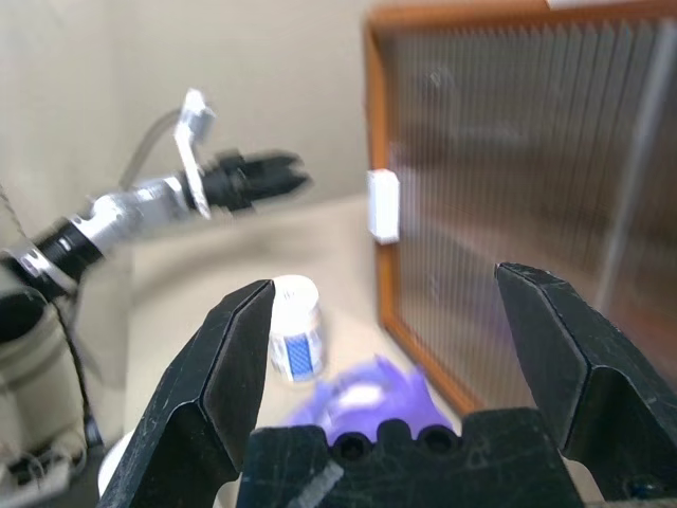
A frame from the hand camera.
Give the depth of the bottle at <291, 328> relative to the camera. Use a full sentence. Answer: The bottle at <291, 328> lies at roughly 0.355 m from the camera.
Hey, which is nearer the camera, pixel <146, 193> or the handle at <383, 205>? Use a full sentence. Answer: Looking at pixel <146, 193> and the handle at <383, 205>, the camera sits closer to the handle at <383, 205>.
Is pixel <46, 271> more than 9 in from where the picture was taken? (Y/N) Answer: Y
